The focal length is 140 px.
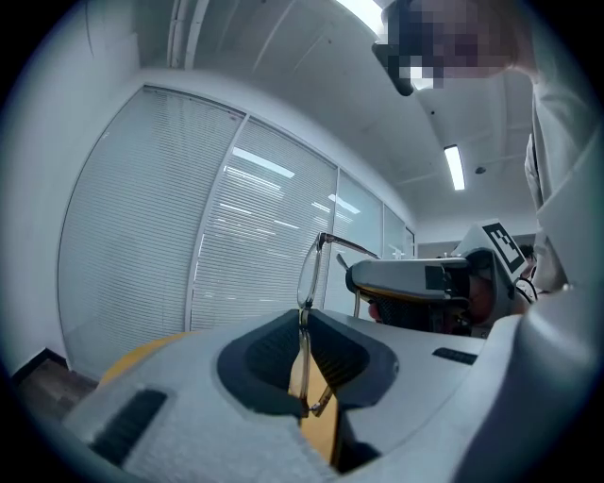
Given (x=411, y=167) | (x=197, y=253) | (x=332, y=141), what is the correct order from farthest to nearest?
1. (x=411, y=167)
2. (x=332, y=141)
3. (x=197, y=253)

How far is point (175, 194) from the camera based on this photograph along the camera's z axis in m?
0.672

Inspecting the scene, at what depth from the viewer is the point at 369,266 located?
112 millimetres

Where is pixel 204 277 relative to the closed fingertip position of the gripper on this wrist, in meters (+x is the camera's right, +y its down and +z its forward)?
(-0.612, 0.178, 0.652)

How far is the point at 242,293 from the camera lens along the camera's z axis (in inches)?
34.68

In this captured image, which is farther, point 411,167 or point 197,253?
point 411,167

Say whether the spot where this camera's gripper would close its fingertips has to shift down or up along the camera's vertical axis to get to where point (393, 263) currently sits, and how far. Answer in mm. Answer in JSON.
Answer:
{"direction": "up", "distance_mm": 34}

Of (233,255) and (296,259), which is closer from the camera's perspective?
(233,255)

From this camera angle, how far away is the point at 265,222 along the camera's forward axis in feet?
3.288

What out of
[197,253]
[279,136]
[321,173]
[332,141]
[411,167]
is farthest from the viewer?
[411,167]

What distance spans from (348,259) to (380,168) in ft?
5.822

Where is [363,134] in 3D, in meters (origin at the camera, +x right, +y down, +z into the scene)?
(0.980, -1.698, 1.866)

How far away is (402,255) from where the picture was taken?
2.367 metres

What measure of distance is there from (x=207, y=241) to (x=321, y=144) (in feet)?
4.692

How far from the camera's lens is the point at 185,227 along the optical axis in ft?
2.333

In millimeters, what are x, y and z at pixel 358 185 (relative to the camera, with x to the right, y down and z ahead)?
(703, -697, 1669)

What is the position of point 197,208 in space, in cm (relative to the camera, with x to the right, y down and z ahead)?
(-64.7, -19.4, 75.5)

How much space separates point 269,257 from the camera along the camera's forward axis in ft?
3.293

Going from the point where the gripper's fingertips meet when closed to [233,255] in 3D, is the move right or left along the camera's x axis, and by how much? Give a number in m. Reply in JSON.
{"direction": "left", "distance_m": 0.457}

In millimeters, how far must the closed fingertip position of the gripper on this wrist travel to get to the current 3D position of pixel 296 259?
1020

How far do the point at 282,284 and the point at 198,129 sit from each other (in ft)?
4.308

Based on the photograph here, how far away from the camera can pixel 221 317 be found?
79.4 cm

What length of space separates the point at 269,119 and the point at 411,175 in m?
2.982

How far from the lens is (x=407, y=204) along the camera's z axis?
2705mm

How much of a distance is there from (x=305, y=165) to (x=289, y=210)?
48.9 centimetres

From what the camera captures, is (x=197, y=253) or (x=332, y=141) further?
(x=332, y=141)

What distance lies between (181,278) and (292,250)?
0.778 m
